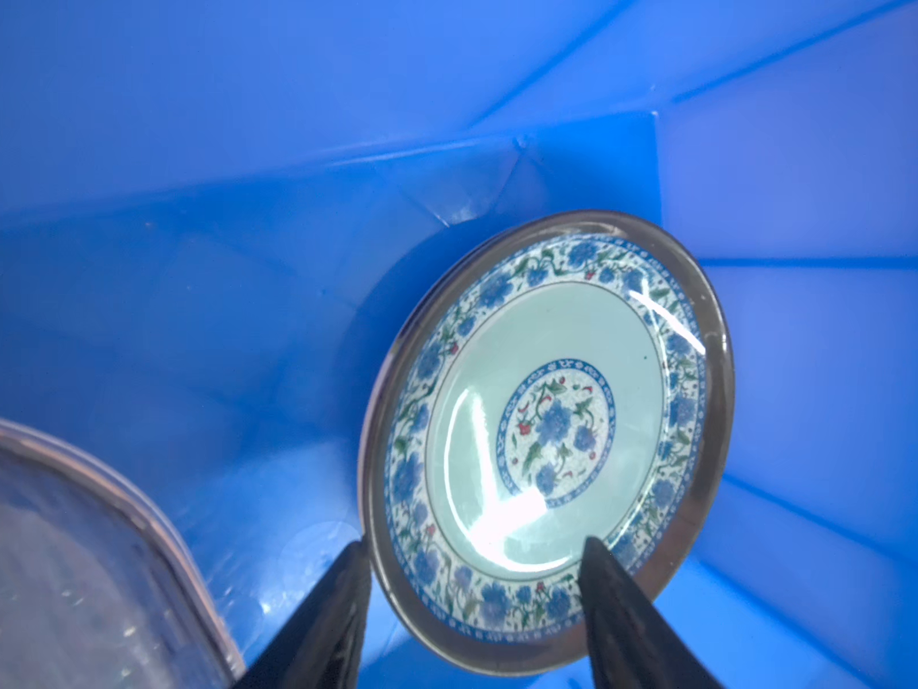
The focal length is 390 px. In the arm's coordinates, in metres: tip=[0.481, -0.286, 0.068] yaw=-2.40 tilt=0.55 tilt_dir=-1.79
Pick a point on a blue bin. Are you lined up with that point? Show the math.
Blue bin: at (214, 180)
Where the gripper would land: (433, 494)
Error right in the picture ≈ -0.051 m
Error up in the picture ≈ 0.085 m
Picture right, in the arm's axes = (cos(yaw), sin(yaw)) = (cos(-2.40), sin(-2.40)) = (-0.737, -0.675)
Picture up, in the arm's axes = (-sin(yaw), cos(yaw)) = (0.675, -0.737)
Move = error right · picture right + error up · picture up = -0.051 · (-0.737, -0.675) + 0.085 · (0.675, -0.737) = (0.095, -0.028) m
Goal = tip + move = (0.481, -0.286) + (0.095, -0.028) = (0.576, -0.314) m
Length of the move = √(0.095² + (-0.028)²) = 0.099 m
Lined up (within 0.02 m)? 0.099 ≥ 0.02, so no
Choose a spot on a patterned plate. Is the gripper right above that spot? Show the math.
Patterned plate: at (551, 417)
Where the gripper would land: (433, 494)
Error right in the picture ≈ 0.046 m
Error up in the picture ≈ 0.015 m
Picture right, in the arm's axes = (cos(yaw), sin(yaw)) = (cos(-2.40), sin(-2.40)) = (-0.737, -0.675)
Picture up, in the arm's axes = (-sin(yaw), cos(yaw)) = (0.675, -0.737)
Move = error right · picture right + error up · picture up = 0.046 · (-0.737, -0.675) + 0.015 · (0.675, -0.737) = (-0.024, -0.042) m
Goal = tip + move = (0.481, -0.286) + (-0.024, -0.042) = (0.457, -0.328) m
Length of the move = √((-0.024)² + (-0.042)²) = 0.048 m
Lined up (within 0.02 m)? 0.048 ≥ 0.02, so no
